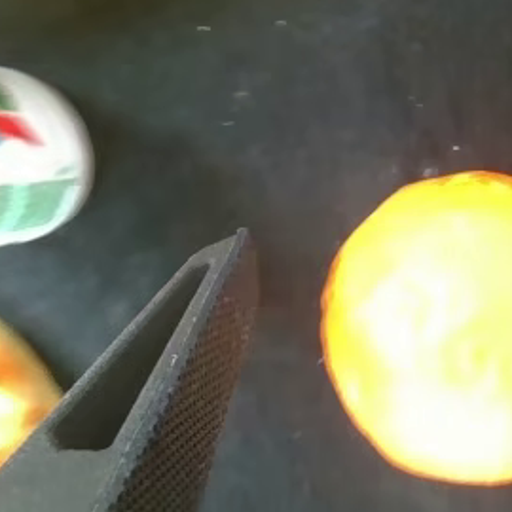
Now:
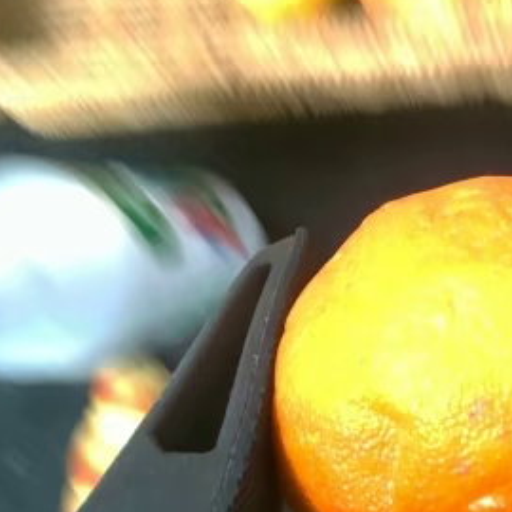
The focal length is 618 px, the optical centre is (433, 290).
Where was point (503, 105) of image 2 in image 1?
out of view
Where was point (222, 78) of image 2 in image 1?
out of view
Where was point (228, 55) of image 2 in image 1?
out of view
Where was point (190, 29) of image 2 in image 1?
out of view
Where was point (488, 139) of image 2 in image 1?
out of view
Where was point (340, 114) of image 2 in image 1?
out of view
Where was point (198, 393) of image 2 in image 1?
on the gripper
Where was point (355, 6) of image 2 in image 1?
out of view
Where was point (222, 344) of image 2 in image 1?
on the gripper
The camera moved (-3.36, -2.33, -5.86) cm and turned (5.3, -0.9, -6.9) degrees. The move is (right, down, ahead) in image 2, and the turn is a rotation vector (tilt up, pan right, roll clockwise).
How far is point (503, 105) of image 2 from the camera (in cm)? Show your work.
Match in image 1: out of view, so can't triangulate
Estimated depth ≈ 22.9 cm
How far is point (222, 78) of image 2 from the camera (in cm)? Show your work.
Match in image 1: out of view, so can't triangulate
Estimated depth ≈ 17.6 cm
